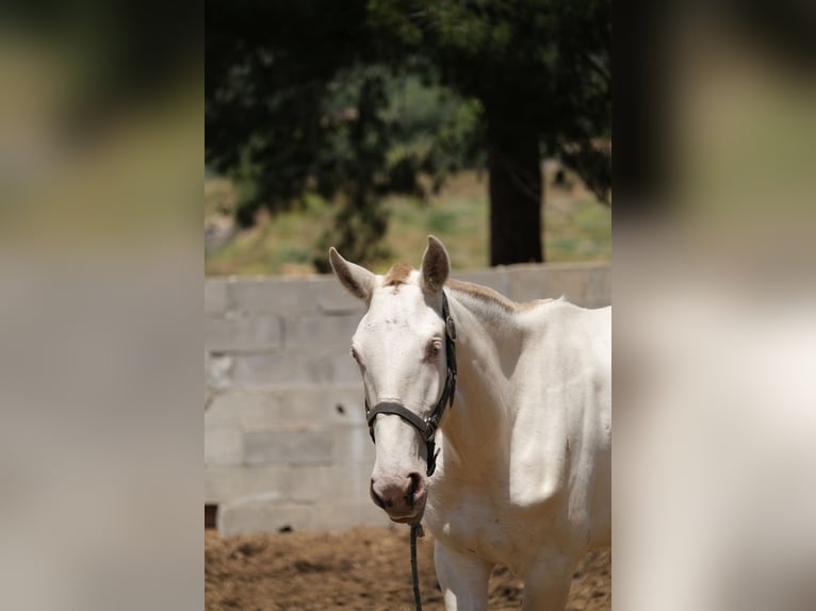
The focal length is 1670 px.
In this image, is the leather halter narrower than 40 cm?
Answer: yes
